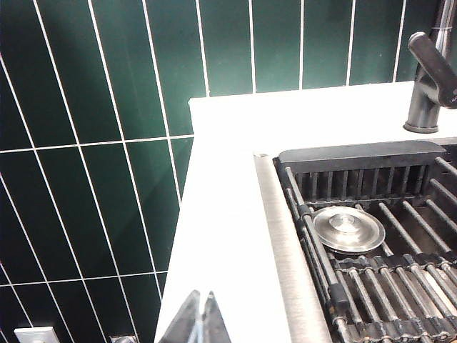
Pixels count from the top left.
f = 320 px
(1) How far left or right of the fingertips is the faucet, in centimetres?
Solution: 25.3 right
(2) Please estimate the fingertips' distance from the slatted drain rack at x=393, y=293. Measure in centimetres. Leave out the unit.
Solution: 28.3
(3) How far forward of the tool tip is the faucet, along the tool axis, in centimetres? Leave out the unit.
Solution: 34.2
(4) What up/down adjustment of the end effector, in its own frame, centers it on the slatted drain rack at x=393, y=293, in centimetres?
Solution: 17.5 down
